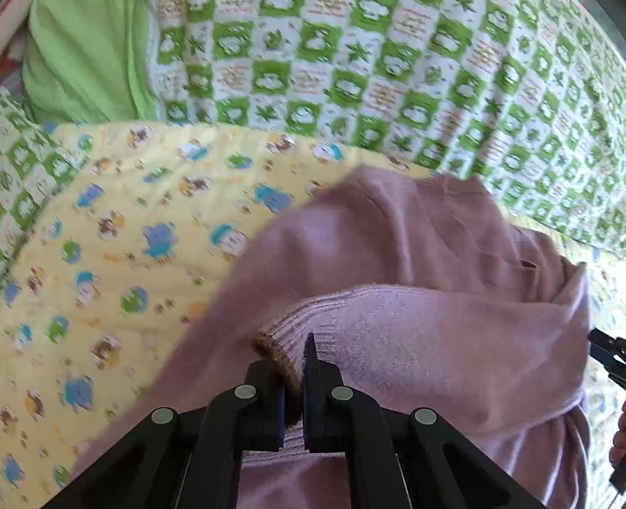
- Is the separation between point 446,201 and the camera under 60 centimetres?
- Yes
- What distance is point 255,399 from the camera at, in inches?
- The distance from the camera to point 255,399 is 2.8 inches.
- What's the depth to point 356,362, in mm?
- In this image, the depth of point 356,362 is roughly 133 millimetres.
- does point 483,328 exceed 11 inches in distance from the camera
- No
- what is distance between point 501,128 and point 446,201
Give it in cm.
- The actual distance between point 501,128 and point 446,201 is close to 13.2 centimetres.
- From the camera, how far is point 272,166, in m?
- The distance from the camera to point 272,166 is 0.262 metres.
